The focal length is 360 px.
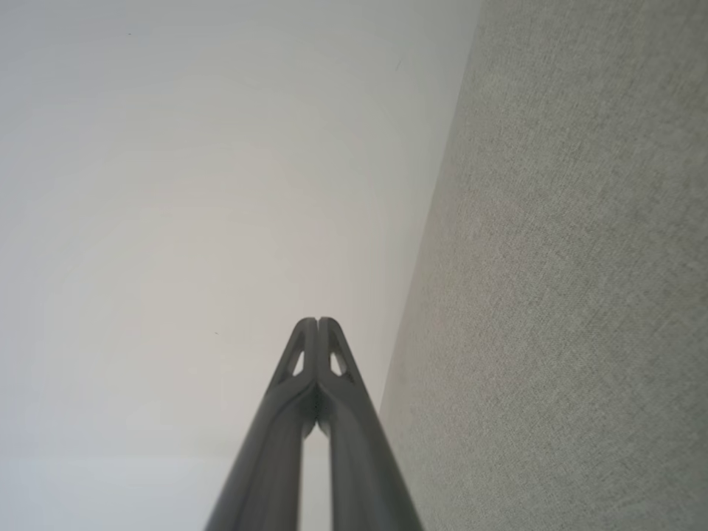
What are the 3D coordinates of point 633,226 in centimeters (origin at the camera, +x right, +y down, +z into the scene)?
(10.7, -1.5, 14.9)

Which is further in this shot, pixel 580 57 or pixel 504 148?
pixel 504 148

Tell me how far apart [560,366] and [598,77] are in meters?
0.134

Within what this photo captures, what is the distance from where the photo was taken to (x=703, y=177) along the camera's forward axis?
0.123 m

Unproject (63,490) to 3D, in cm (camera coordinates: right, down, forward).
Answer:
(-63.5, 49.8, 71.1)

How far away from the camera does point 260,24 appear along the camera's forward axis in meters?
0.451

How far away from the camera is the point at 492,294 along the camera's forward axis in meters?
0.254

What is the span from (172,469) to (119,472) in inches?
4.38

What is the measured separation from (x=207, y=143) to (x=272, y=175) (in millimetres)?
103

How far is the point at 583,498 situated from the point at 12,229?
727mm

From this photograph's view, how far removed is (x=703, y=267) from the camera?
0.407ft

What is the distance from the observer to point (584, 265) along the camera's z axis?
174 millimetres

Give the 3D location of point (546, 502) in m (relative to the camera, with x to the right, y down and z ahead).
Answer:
(0.102, 0.126, 0.201)

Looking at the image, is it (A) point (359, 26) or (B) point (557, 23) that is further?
(A) point (359, 26)

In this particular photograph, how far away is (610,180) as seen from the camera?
15.9 centimetres

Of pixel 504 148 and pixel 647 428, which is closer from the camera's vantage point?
pixel 647 428

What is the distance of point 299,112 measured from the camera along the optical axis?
516 mm

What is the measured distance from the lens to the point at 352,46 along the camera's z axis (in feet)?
1.586

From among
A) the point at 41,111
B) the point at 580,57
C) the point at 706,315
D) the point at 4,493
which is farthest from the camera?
the point at 4,493

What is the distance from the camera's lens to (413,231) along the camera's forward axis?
2.089 feet

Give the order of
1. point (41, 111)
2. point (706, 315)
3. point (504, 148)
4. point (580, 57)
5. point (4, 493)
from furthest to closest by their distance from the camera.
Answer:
point (4, 493)
point (41, 111)
point (504, 148)
point (580, 57)
point (706, 315)

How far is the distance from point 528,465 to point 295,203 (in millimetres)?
445

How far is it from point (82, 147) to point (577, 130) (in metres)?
0.577
